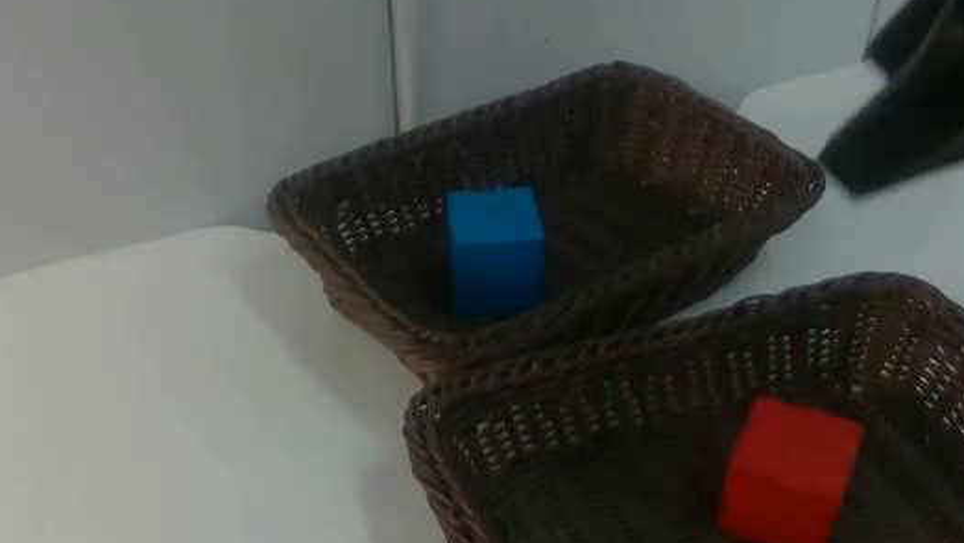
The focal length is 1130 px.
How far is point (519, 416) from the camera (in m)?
0.557
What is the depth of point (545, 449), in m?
0.569
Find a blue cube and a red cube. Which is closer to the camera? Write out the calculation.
Blue cube: pixel (495, 250), depth ≈ 61.7 cm
Red cube: pixel (791, 477), depth ≈ 50.0 cm
Depths: 50.0 < 61.7
Closer to the camera: red cube
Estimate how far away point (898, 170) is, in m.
0.370
